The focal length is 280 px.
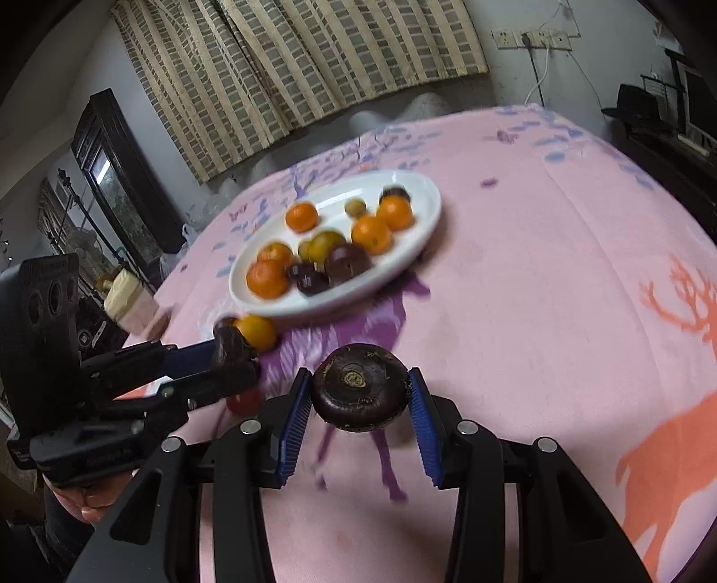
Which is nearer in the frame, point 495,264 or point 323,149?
point 495,264

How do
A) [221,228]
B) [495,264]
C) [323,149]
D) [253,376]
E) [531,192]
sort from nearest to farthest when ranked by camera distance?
[253,376], [495,264], [531,192], [221,228], [323,149]

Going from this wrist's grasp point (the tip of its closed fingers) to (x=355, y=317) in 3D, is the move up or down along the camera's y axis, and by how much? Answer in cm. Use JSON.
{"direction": "up", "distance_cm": 2.7}

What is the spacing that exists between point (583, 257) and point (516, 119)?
443 mm

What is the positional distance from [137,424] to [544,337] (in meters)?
0.222

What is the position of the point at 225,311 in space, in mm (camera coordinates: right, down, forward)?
(-173, 8, 325)

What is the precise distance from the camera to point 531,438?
0.362 ft

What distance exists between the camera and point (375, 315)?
21.8 cm

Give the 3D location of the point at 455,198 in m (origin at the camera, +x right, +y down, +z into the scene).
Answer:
(0.110, -0.123, 0.287)

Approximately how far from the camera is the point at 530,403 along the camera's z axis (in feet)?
0.404

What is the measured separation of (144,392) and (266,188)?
1.844 ft

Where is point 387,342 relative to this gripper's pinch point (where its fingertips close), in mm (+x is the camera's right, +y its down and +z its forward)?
(19, -10, 67)

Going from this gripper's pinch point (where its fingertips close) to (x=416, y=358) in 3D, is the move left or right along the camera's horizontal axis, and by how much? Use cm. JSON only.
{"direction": "right", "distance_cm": 3.6}

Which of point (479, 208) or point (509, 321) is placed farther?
point (479, 208)

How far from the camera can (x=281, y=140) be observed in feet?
3.436

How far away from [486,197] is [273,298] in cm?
25.3

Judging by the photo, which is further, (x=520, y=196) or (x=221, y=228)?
(x=221, y=228)

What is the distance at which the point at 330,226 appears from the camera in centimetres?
35.0

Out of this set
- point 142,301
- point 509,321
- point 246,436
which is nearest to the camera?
point 246,436

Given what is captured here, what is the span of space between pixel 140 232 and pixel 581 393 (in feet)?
6.632

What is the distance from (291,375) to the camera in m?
0.214

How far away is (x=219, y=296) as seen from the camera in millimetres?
363

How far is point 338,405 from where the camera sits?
10.6 centimetres

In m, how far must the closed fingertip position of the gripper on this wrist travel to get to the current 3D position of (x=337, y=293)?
0.087

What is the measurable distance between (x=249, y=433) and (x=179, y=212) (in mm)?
1893

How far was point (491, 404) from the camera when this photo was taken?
134mm

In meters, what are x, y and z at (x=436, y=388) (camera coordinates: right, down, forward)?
(0.046, 0.050, 0.157)
